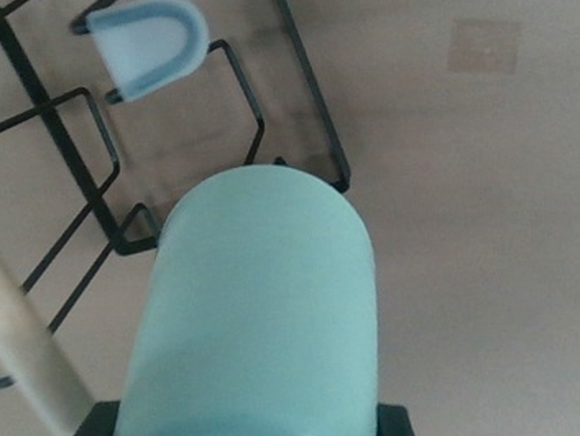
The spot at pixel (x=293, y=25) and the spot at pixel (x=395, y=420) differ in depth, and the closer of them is the spot at pixel (x=395, y=420).
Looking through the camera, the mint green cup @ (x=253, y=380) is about 13 centimeters away.
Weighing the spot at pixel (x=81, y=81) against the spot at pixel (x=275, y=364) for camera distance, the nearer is the spot at pixel (x=275, y=364).
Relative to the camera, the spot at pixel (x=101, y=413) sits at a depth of 15 centimeters.
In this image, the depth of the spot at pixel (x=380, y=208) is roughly 32 centimeters.
